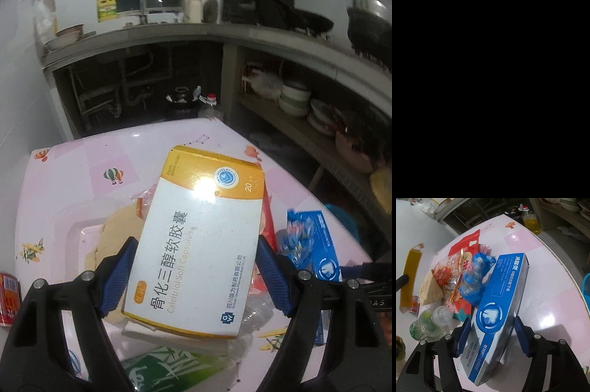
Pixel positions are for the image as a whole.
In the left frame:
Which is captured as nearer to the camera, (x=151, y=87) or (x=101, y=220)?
(x=101, y=220)

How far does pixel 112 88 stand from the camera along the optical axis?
44.90 inches

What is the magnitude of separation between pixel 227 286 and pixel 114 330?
0.188 meters

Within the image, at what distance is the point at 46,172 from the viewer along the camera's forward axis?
34.7 cm

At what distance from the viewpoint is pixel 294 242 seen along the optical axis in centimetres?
19.9

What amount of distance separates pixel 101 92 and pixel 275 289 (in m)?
1.570

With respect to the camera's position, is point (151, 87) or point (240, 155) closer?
point (240, 155)

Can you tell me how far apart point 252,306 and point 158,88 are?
4.763 feet

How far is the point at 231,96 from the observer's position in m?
0.953

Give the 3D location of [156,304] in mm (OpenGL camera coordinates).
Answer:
(-21, -59, -86)

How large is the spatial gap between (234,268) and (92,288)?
0.075 m

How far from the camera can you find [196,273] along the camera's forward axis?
3.73 inches

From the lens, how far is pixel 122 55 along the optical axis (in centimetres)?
77.9

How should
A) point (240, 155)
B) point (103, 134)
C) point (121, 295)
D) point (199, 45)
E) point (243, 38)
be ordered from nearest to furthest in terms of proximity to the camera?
point (121, 295) < point (240, 155) < point (103, 134) < point (243, 38) < point (199, 45)

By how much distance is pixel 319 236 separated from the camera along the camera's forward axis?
220 millimetres

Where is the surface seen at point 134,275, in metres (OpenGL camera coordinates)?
(-0.034, -0.044, -0.091)

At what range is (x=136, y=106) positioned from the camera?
130.5 cm

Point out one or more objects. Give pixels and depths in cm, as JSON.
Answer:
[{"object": "capsule box", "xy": [201, 238], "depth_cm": 10.2}, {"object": "pink tabletop", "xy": [75, 169], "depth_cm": 35.4}]
